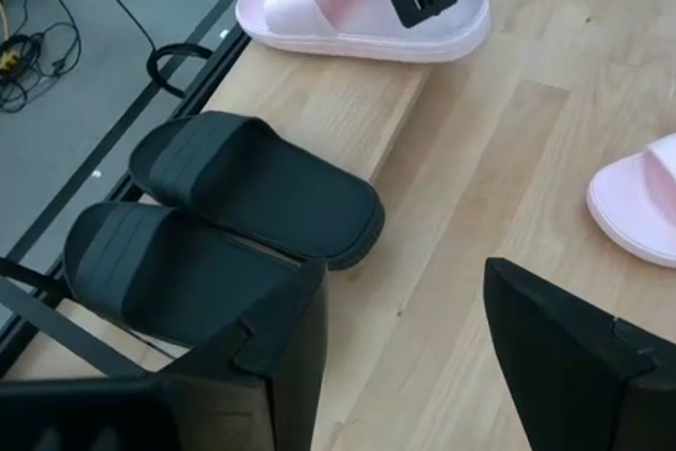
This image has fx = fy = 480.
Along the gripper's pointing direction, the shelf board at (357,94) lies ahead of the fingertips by 348 mm.
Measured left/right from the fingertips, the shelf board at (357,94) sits 17 mm left.
